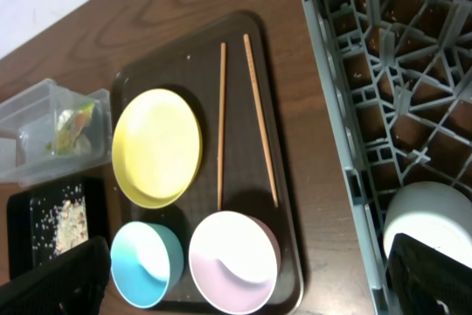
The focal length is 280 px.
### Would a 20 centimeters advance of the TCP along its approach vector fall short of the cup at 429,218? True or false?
False.

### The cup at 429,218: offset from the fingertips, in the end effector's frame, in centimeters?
The hand-frame displacement from the fingertips to the cup at 429,218 is 13.0 centimeters to the right, 5.1 centimeters down and 9.1 centimeters forward.

